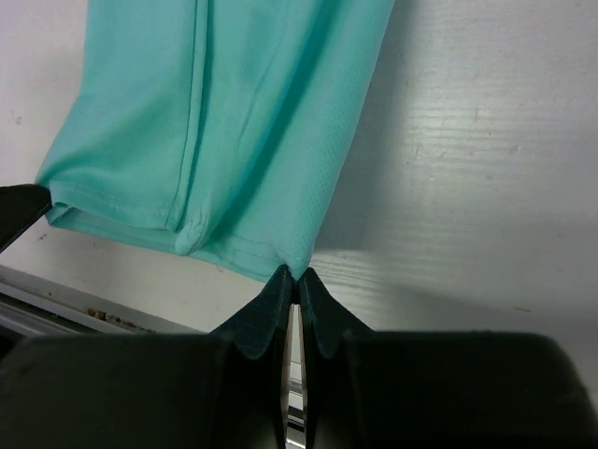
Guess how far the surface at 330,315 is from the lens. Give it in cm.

~9 centimetres

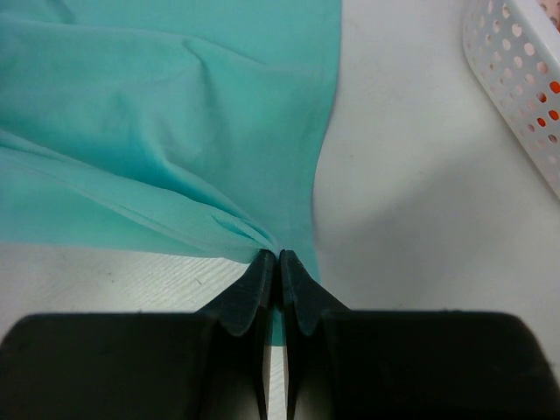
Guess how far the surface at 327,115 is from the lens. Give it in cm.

~24 centimetres

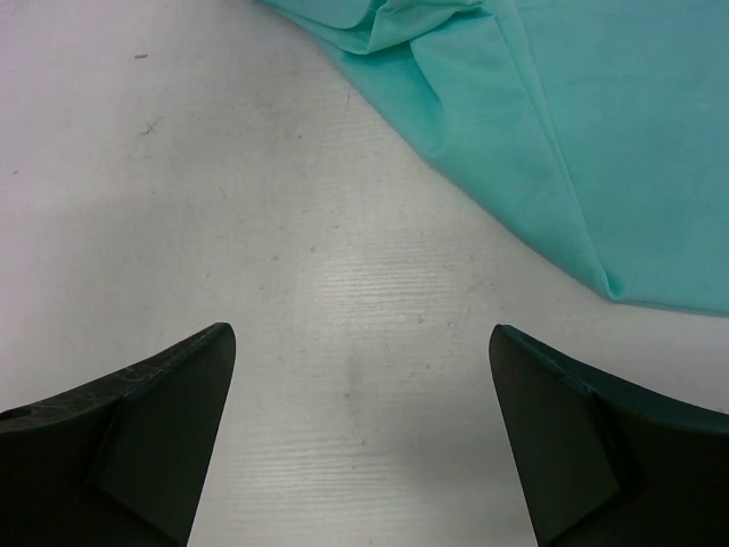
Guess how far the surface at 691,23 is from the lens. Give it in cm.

~25 centimetres

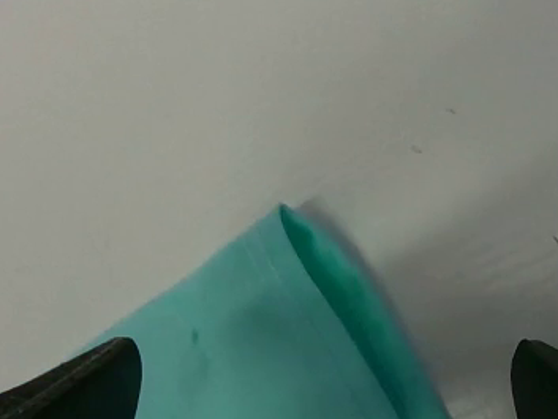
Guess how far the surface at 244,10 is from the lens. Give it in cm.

~19 centimetres

